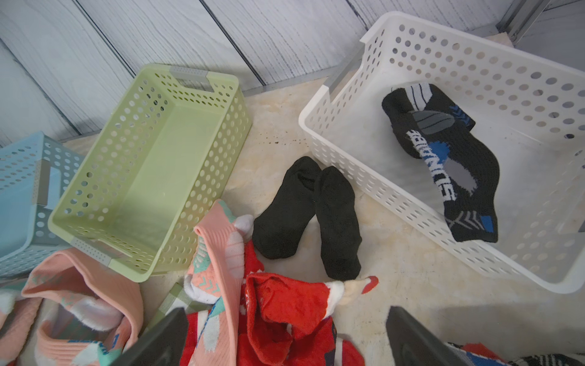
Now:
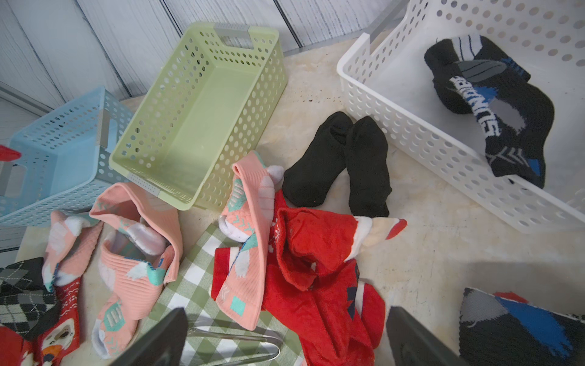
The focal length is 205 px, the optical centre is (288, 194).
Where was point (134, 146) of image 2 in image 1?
[81, 201]
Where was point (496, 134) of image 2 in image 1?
[453, 198]
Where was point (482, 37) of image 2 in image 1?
[431, 86]
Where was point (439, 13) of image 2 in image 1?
[391, 60]
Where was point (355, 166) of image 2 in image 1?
[324, 215]
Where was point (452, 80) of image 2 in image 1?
[408, 133]
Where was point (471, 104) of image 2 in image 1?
[427, 164]
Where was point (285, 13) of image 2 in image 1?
[246, 55]
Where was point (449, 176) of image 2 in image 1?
[414, 222]
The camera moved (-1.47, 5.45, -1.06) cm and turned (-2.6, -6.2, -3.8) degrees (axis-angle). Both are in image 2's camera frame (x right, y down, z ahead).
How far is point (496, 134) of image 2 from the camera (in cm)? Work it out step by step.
Match in image 1: (453, 198)
Lens distortion: small
Without the rotation = (453, 198) rotated by (2.6, 6.2, 3.8) degrees = (493, 201)
Shift in y = 201 - 134 = 67 px
Pixels from centre = 201 - 194 = 7 px
Depth = (focal length * move down - pixels from centre * move ahead) / shift = (205 * 5.45 - 7 * (-1.06)) / 67 = (1117.25 - (-7.42)) / 67 = 1124.67 / 67 = 16.8 cm
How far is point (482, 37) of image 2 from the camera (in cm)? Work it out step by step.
Match in image 1: (431, 86)
Lens distortion: small, but non-square pixels can throw off triangulation
Depth ≈ 28.0 cm
